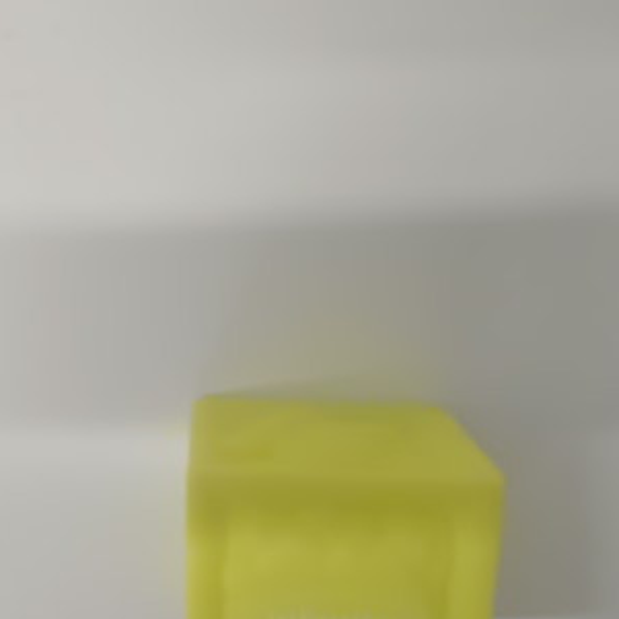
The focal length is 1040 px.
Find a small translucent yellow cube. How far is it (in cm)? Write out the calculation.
Pixel: (344, 521)
Edge pixels: (187, 574), (493, 588)
Apparent size = √((493 − 187)² + (588 − 574)²) = 306 px
Real size ≈ 5.3 cm
Distance from the camera = focal length × real size ÷ apparent size = 1040 × 5.3 ÷ 306 = 18.0 cm
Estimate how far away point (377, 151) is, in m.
0.208
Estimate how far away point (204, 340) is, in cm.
21.9
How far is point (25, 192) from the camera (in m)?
0.211
